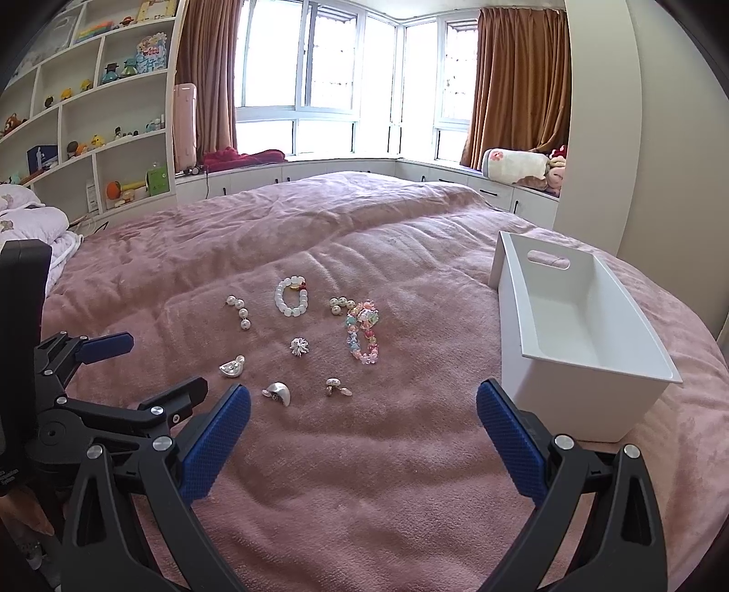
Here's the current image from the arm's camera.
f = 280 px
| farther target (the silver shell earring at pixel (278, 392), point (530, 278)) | Point (530, 278). |
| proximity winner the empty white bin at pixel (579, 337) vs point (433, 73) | The empty white bin at pixel (579, 337). |
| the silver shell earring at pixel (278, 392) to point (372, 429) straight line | 9 centimeters. |
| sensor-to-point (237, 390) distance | 10 centimeters. |
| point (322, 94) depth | 204 centimeters. |
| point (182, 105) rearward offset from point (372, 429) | 84 centimeters. |
